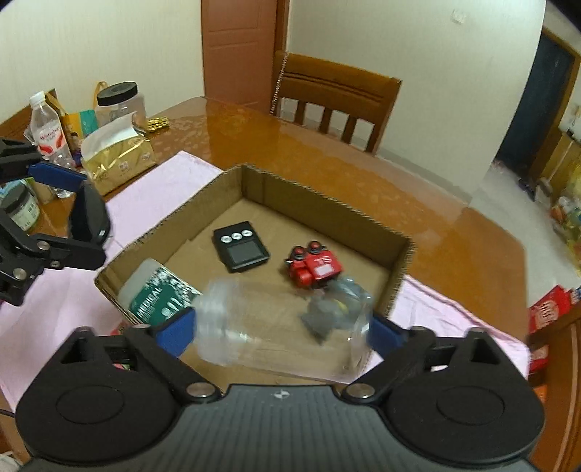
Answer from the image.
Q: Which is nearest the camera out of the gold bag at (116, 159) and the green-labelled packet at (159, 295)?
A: the green-labelled packet
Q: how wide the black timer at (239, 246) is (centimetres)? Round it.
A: 6 cm
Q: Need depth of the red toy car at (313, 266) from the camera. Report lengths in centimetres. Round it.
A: 29 cm
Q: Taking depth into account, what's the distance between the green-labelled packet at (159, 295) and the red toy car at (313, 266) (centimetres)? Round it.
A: 16 cm
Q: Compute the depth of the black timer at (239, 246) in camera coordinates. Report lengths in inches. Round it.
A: 13 in
